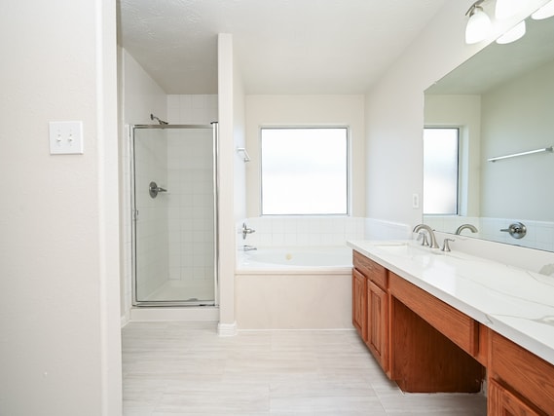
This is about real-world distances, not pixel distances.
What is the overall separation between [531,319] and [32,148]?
1.77 meters

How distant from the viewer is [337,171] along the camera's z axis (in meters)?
3.65

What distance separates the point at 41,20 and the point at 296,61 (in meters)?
2.03

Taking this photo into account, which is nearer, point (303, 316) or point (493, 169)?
point (493, 169)

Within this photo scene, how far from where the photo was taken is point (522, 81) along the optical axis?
1.33 metres

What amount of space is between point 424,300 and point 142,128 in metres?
2.71

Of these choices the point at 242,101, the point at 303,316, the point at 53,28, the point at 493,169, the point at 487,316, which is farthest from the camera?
the point at 242,101

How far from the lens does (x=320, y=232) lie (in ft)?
11.5

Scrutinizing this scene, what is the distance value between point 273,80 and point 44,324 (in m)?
2.83

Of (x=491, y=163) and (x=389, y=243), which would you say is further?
(x=389, y=243)

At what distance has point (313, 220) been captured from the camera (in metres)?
3.50

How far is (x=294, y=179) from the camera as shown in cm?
364

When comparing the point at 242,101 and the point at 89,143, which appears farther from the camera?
the point at 242,101

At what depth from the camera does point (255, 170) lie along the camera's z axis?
3480mm

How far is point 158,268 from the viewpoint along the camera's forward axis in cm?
297

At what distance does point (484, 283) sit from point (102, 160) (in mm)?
1575

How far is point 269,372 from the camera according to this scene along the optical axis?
176cm

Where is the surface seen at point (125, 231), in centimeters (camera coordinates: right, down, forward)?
(-141, 22, 255)

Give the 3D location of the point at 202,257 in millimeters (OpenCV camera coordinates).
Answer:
(-818, 540, 3008)

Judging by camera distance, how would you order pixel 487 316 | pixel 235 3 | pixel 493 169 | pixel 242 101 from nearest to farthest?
pixel 487 316, pixel 493 169, pixel 235 3, pixel 242 101

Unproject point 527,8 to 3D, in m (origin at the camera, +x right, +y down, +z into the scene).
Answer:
(1.14, -0.91, 1.28)

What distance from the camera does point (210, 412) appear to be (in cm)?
142

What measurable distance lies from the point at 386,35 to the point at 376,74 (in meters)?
0.70
